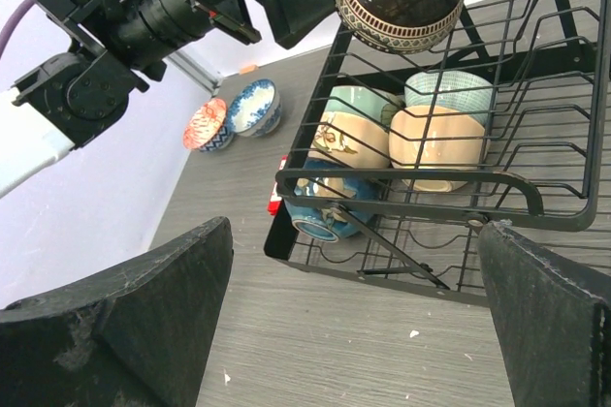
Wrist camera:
**Question:** How far does the hand have to reach forward to get level with the blue bowl at pixel (x=320, y=223) in centimeters? A rough figure will do. Format: JSON
**Answer:** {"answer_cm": 19}

**Question:** Left or right: where is the black dish rack at pixel (x=557, y=155) relative to the jaws? Format: JSON
**Answer:** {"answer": "right"}

**Question:** Advance the TCP 12cm along its approach direction: would it remain short of the black dish rack at pixel (x=557, y=155)? Format: JSON
**Answer:** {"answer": true}

**Question:** How far ahead of the fingertips is the teal bowl at pixel (x=466, y=91), measured along the gripper's pointing direction in centimeters? A rough figure will do. Format: JSON
**Answer:** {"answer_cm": 29}

**Question:** Does the end effector have to travel left to line up with the teal bowl at pixel (x=466, y=91)? Format: JSON
**Answer:** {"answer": false}

